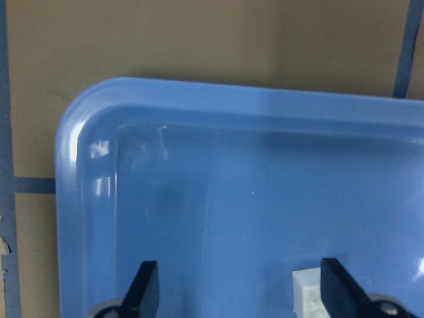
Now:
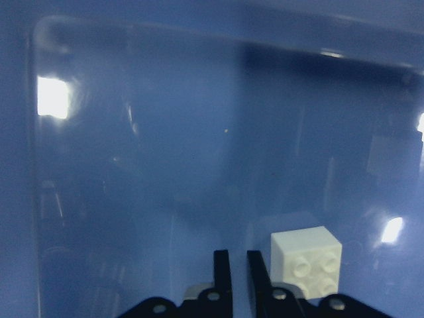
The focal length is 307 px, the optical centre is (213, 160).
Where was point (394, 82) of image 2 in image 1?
[383, 152]
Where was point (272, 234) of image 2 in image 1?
[293, 272]
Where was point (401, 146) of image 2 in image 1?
[396, 199]
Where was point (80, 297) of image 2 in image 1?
out of view
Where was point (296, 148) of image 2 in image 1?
[308, 204]
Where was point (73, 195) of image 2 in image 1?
[143, 243]
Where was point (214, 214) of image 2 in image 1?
[247, 257]
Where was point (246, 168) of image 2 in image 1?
[269, 221]
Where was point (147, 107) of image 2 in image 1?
[196, 179]
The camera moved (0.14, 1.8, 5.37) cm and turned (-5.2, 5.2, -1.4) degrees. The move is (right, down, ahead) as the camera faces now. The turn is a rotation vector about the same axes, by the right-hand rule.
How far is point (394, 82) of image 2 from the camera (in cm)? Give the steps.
Match in image 1: (383, 152)
Lens distortion: small
Without the rotation = (383, 152) rotated by (5.2, -5.2, 1.4) degrees = (350, 129)
Disparity in y = 129 − 82 = 47 px
Pixels from centre = 129 − 160 = -31 px
Depth = (focal length × move down − pixels from centre × move ahead) / disparity = (307 × 1.8 − (-31) × 5.37) / 47 = (552.6 − (-166.47)) / 47 = 719.07 / 47 = 15.3 cm
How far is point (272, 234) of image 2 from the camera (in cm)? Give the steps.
Match in image 1: (293, 272)
Lens distortion: small
Without the rotation = (293, 272) rotated by (5.2, -5.2, 1.4) degrees = (260, 241)
Disparity in x = 260 − 272 = -12 px
Pixels from centre = 260 − 213 = 47 px
Depth = (focal length × move right − pixels from centre × move ahead) / disparity = (307 × 0.14 − 47 × 5.37) / (-12) = (42.98 − 252.39) / (-12) = -209.41 / (-12) = 17.5 cm
